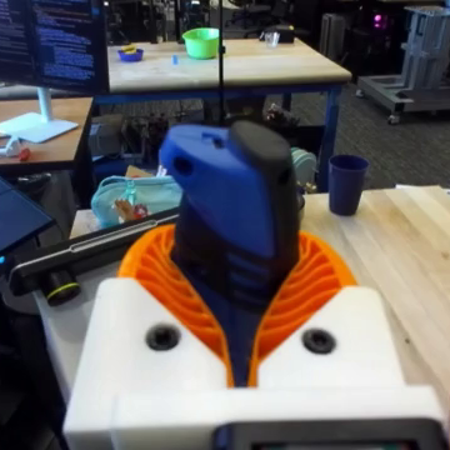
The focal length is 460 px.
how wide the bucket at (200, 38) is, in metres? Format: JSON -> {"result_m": 0.175}
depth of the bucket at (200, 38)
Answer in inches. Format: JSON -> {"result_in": 97.0}
